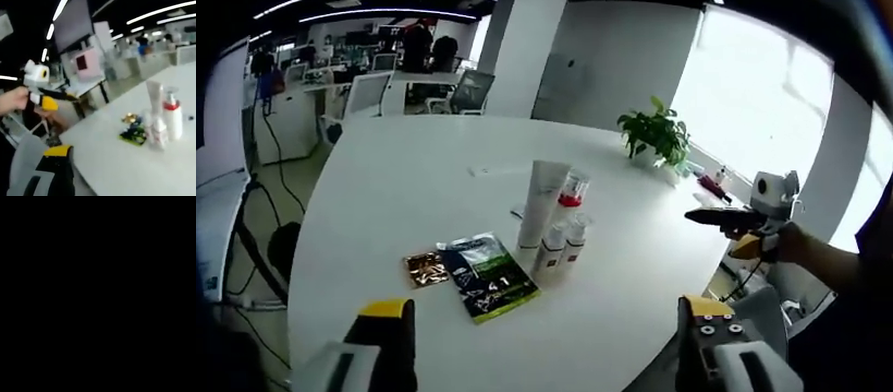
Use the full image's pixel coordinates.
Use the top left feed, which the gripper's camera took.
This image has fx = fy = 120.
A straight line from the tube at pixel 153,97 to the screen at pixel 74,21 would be 72.7 cm long.
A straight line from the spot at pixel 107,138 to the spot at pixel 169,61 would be 251.0 cm long.
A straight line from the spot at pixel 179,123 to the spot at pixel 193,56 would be 181.4 cm long.
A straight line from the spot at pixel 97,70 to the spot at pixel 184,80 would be 59.3 cm long.
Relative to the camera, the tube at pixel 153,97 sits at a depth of 30.2 cm.
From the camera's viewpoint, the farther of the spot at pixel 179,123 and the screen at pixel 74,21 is the screen at pixel 74,21.
